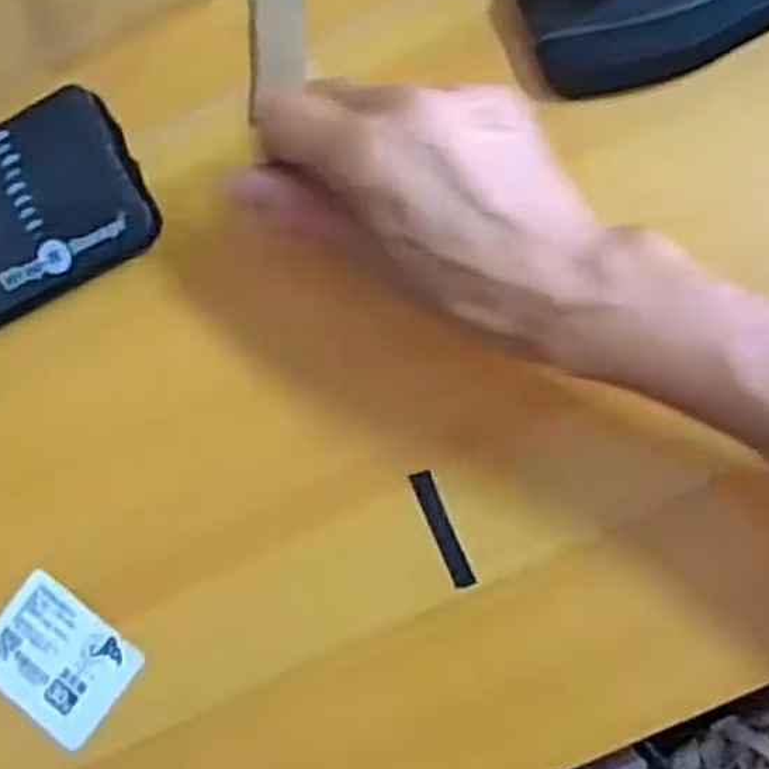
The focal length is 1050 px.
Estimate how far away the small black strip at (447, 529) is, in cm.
40.8
